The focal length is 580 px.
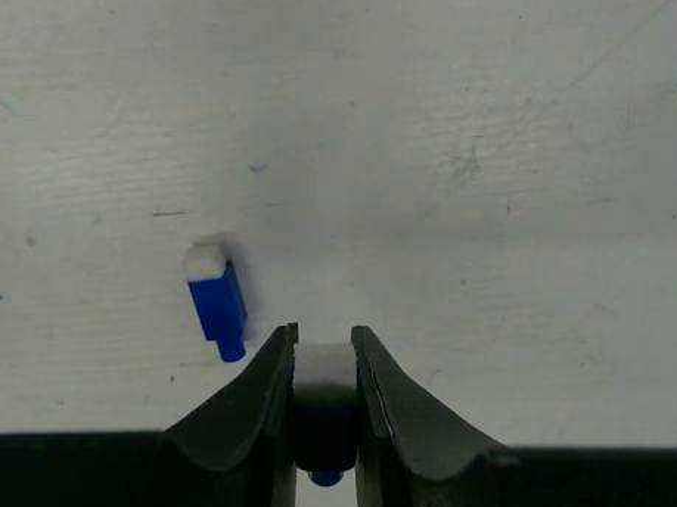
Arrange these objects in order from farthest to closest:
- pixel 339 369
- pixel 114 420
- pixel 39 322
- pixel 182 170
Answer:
pixel 114 420, pixel 39 322, pixel 182 170, pixel 339 369

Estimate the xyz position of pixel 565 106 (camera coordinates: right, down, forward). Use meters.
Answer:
(0.064, -0.041, 0.163)

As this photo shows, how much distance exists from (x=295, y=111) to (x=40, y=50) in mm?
73

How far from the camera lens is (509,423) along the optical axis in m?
0.22

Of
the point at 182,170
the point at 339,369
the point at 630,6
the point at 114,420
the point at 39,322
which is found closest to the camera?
the point at 339,369

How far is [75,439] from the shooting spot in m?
0.04

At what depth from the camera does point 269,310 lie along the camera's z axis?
196 mm

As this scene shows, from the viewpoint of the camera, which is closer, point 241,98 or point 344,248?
point 241,98

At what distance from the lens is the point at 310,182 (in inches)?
6.88

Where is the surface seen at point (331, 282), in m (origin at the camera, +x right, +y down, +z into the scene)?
(-0.003, 0.009, 0.191)

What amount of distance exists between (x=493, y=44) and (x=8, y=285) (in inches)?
6.79

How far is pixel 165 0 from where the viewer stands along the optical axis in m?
0.15

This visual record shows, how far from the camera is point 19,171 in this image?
6.89 inches

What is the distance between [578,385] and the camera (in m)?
0.21

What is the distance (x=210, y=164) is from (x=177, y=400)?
0.10m

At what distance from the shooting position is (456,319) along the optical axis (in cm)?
19.7

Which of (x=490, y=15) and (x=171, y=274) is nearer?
(x=490, y=15)

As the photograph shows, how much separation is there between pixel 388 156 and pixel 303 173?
0.03 metres

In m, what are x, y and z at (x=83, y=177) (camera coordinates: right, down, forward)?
(-0.078, -0.023, 0.175)

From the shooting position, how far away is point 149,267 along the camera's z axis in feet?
0.62

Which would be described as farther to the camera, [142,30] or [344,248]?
[344,248]

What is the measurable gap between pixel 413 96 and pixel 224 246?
0.246ft
